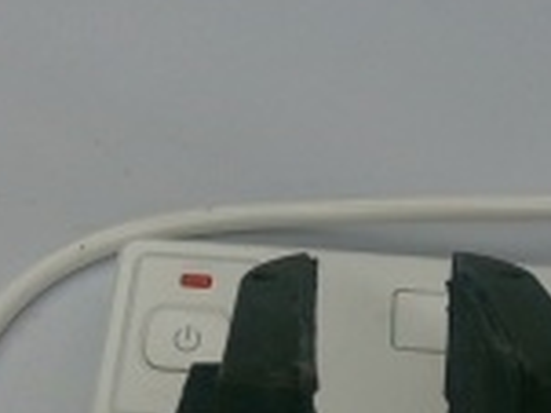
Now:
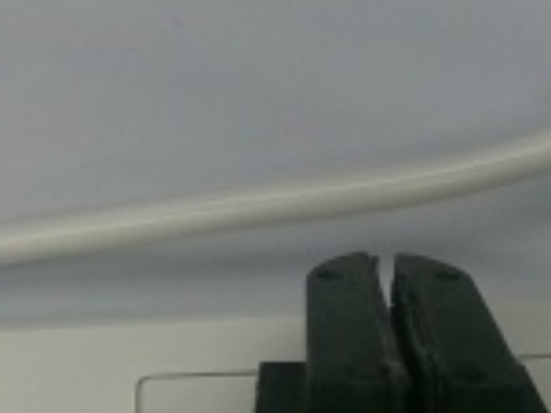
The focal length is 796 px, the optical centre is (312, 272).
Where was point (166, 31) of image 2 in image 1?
[389, 97]
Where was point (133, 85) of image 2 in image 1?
[365, 128]
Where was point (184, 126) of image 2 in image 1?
[400, 158]
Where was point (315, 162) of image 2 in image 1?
[489, 192]
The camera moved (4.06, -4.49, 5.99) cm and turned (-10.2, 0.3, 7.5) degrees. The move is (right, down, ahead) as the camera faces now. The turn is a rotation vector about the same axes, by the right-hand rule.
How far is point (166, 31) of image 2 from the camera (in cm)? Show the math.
Same point in image 1: (389, 97)
Lens distortion: small
Without the rotation = (389, 97) rotated by (10.2, -0.3, -7.5) degrees = (355, -68)
Disparity in x = 355 - 166 = 189 px
Pixels from centre = 355 - 312 = 43 px
Depth = (focal length * move right - pixels from centre * move ahead) / disparity = (796 * 4.06 - 43 * 5.99) / 189 = (3231.76 - 257.57) / 189 = 2974.19 / 189 = 15.7 cm
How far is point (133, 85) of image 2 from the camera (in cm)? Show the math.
Same point in image 1: (365, 128)
Lens distortion: small
Without the rotation = (365, 128) rotated by (10.2, -0.3, -7.5) degrees = (334, -30)
Disparity in x = 334 - 133 = 201 px
Pixels from centre = 334 - 312 = 22 px
Depth = (focal length * move right - pixels from centre * move ahead) / disparity = (796 * 4.06 - 22 * 5.99) / 201 = (3231.76 - 131.78) / 201 = 3099.98 / 201 = 15.4 cm
